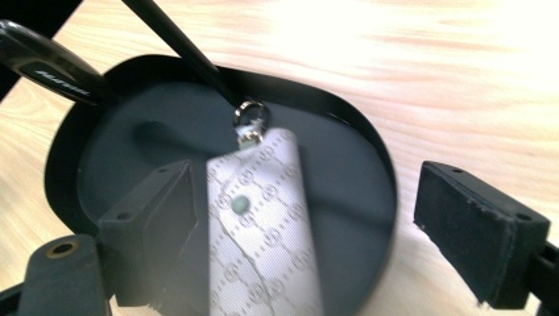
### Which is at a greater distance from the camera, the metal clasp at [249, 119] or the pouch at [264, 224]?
metal clasp

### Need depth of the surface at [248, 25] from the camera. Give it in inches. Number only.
10

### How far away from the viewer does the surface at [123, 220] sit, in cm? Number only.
6

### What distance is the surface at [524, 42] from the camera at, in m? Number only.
0.17

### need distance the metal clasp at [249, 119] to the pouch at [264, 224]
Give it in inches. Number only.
4

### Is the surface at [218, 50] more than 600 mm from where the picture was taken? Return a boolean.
False

